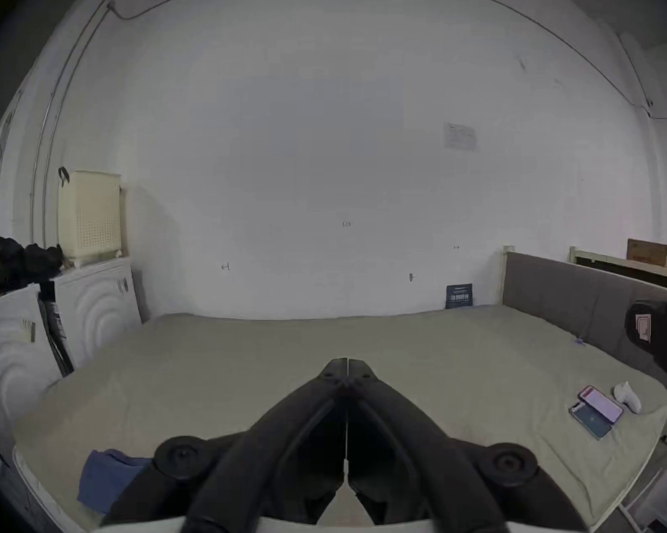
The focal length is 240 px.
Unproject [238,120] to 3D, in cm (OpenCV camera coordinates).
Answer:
(-51.9, -76.7, 104.0)

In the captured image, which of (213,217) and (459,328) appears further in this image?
(213,217)

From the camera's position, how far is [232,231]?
1140mm

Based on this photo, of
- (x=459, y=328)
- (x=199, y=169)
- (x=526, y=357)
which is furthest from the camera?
(x=199, y=169)

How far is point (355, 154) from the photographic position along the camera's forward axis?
3.586ft

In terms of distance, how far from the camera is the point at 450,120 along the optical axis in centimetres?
106.1

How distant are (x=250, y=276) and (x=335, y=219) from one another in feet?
1.710

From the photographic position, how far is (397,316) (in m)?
1.138

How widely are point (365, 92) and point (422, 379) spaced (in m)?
1.334

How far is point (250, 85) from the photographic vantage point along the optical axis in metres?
1.001

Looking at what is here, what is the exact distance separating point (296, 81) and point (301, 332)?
1.277 metres

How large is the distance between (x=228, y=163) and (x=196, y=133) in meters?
0.299

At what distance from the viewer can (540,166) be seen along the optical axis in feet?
3.616

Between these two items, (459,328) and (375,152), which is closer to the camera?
(459,328)

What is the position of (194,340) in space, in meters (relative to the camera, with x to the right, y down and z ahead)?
(-0.593, 0.315, 0.869)

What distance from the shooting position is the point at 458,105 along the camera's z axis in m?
1.041

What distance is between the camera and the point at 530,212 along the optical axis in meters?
1.157

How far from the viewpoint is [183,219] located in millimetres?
1121

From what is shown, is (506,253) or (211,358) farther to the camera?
(506,253)

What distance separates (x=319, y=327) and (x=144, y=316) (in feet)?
3.862

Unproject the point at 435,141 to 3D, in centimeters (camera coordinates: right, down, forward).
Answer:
(54.3, -68.0, 108.4)

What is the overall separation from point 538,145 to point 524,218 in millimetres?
584

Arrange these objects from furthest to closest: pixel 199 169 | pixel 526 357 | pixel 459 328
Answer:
1. pixel 199 169
2. pixel 459 328
3. pixel 526 357
